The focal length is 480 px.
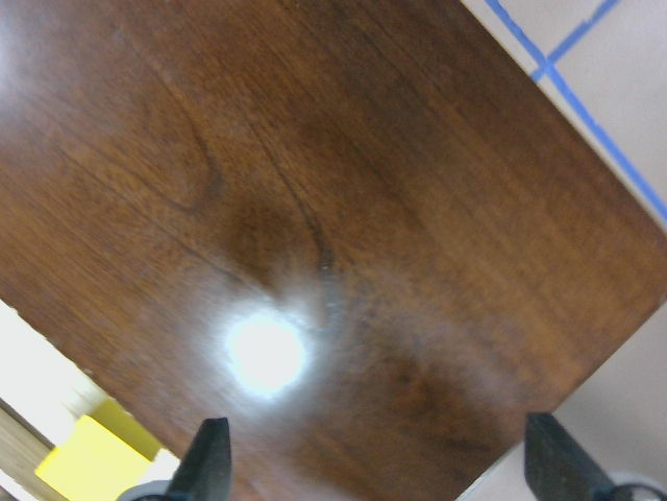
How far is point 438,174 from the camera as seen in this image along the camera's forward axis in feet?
0.81

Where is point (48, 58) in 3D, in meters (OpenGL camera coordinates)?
(-0.137, 0.090, -0.228)

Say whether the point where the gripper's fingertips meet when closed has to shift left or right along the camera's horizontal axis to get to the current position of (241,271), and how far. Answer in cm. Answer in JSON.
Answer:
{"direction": "left", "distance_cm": 6.1}

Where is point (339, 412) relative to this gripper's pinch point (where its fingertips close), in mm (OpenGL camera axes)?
(-11, -27, -94)

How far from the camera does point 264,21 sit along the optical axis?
0.23 metres

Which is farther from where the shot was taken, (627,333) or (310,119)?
(627,333)

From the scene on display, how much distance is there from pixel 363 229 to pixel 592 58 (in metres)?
0.35

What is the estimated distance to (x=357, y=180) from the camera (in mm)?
244

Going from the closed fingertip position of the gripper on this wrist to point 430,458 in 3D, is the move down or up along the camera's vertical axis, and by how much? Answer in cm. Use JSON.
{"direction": "down", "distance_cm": 5.4}

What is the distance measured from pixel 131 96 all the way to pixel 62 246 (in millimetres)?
81

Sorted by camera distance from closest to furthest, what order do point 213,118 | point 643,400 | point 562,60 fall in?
point 213,118, point 562,60, point 643,400

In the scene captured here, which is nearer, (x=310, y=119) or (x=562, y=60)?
(x=310, y=119)

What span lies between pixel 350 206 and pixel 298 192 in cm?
2.7

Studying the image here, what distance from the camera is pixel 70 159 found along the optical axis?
0.23 meters

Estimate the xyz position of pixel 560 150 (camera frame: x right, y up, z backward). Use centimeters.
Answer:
(11.4, 5.1, -24.8)

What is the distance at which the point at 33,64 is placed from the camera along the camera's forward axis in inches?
8.95

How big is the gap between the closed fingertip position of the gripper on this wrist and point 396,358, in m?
0.10

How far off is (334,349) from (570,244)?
0.444ft

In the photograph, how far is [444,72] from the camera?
240mm

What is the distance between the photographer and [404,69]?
23.9 cm

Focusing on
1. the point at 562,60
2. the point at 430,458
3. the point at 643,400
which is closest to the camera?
the point at 430,458

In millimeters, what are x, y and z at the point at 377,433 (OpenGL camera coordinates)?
(21, -98, -257)

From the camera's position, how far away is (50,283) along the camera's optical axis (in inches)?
9.31

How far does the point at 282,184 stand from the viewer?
0.24 m

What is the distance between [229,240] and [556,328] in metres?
0.18

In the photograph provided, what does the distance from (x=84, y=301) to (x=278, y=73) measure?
148 mm

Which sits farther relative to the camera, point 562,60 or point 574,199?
point 562,60
